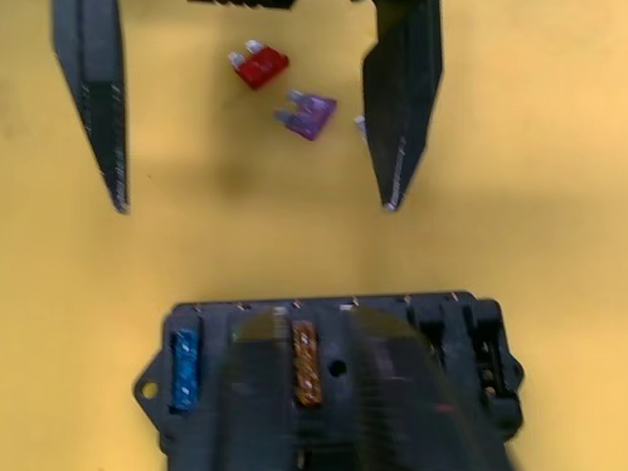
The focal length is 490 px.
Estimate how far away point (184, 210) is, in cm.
17.1
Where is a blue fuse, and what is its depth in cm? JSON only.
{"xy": [186, 338], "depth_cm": 12.5}
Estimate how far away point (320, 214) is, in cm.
17.1
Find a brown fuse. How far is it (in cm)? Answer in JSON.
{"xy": [306, 367], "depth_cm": 12.2}
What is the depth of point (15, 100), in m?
0.19
